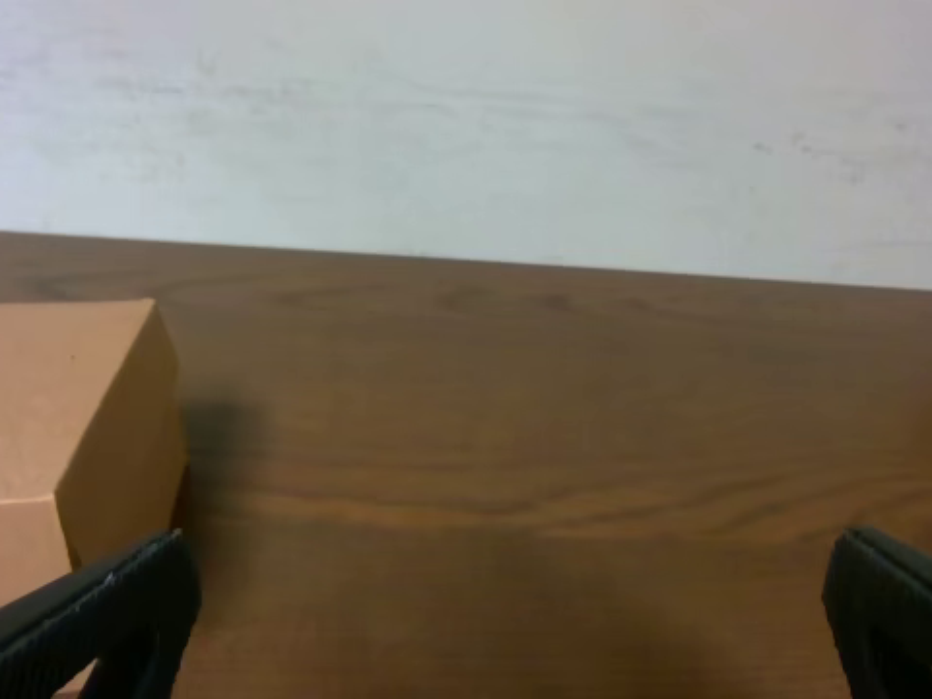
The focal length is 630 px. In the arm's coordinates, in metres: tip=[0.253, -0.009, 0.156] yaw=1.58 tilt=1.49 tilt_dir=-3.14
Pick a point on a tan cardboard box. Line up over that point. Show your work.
Tan cardboard box: pixel (32, 453)
Where the gripper would land: below the picture
Error right in the picture: about -0.144 m
Error up in the picture: about 0.090 m
Picture right, in the arm's axes = (cos(yaw), sin(yaw)) = (cos(1.58), sin(1.58)) = (-0.009, 1.000)
Picture up, in the arm's axes = (-sin(yaw), cos(yaw)) = (-1.000, -0.009)
Move = error right * picture right + error up * picture up = -0.144 * (-0.009, 1.000) + 0.090 * (-1.000, -0.009) = (-0.089, -0.145) m
Target = tip + move = (0.253, -0.009) + (-0.089, -0.145) = (0.164, -0.154) m
Length of the move = sqrt((-0.089)^2 + (-0.145)^2) = 0.170 m
Already lined up (within 0.02 m)? 0.170 >= 0.02, so no
